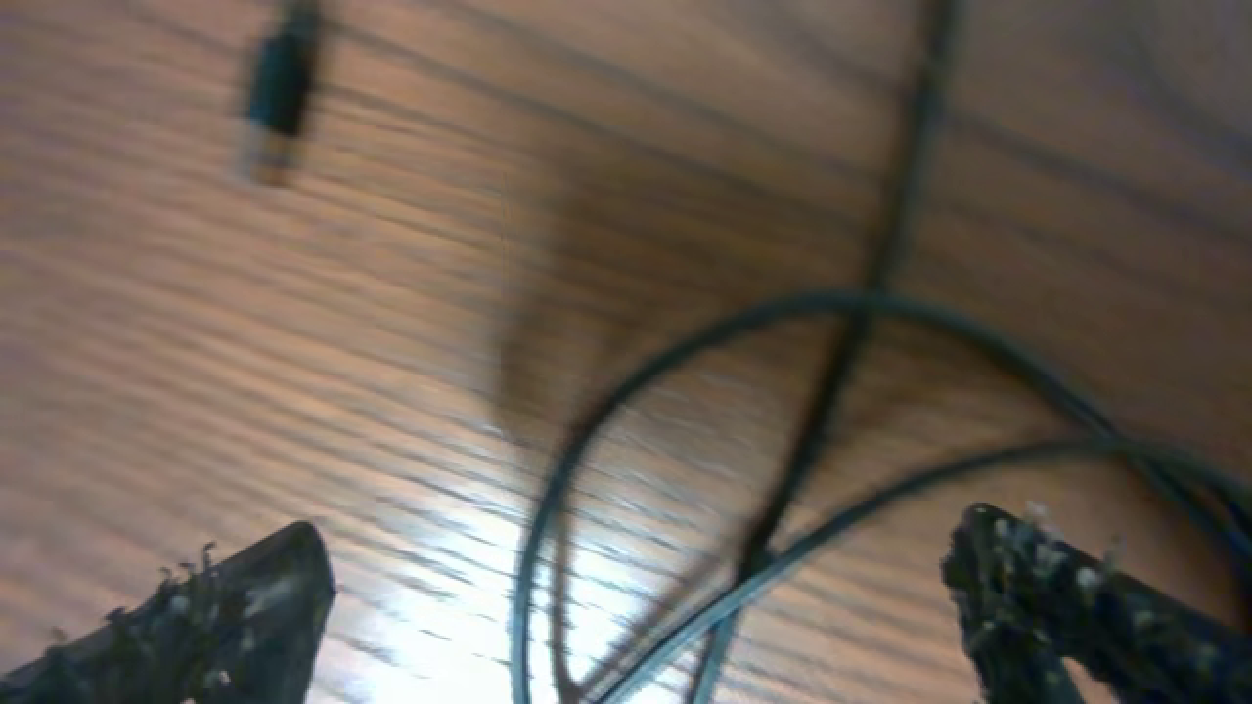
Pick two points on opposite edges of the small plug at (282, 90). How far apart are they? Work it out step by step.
Physical size ≈ 1.4 cm
Opposite edges: (250, 85), (308, 95)
Size in the image = √((308 − 250)² + (95 − 85)²) = 59 px
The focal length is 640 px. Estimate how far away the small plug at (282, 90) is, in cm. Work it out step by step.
Distance from the camera = focal length × physical size ÷ size in the image = 640 × 1.4 ÷ 59 = 15.2 cm
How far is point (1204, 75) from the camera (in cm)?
12.6
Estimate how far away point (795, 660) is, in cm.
13.8
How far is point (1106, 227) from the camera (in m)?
0.13
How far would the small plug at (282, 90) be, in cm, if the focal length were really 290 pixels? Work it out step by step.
Distance from the camera = focal length × physical size ÷ size in the image = 290 × 1.4 ÷ 59 = 6.9 cm
